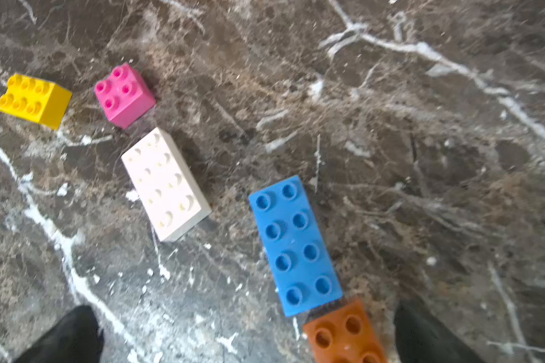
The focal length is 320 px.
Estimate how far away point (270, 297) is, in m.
0.192
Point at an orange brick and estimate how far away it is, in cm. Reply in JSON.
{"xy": [346, 348], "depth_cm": 15.7}
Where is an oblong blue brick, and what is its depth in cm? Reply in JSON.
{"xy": [294, 245], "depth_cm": 17.7}
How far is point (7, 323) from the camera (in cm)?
23.5
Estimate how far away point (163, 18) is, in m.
0.271
